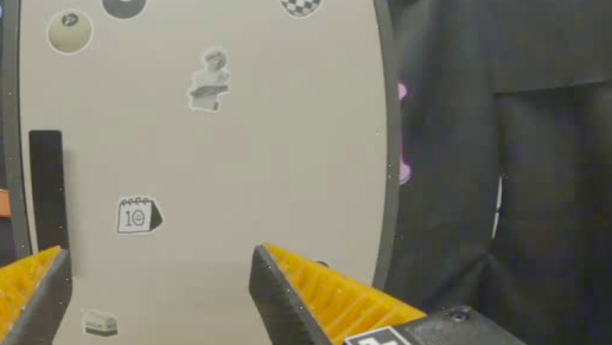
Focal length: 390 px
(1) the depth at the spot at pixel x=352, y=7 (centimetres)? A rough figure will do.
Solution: 35 centimetres.
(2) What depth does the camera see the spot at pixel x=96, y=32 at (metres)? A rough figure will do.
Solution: 0.29 metres.
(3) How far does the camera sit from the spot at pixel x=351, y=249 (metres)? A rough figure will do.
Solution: 0.40 metres.
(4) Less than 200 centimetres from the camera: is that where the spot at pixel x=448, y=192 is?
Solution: Yes.
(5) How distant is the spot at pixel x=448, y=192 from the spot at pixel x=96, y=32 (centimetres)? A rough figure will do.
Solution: 109 centimetres.
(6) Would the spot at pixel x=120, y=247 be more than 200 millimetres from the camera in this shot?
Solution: Yes.
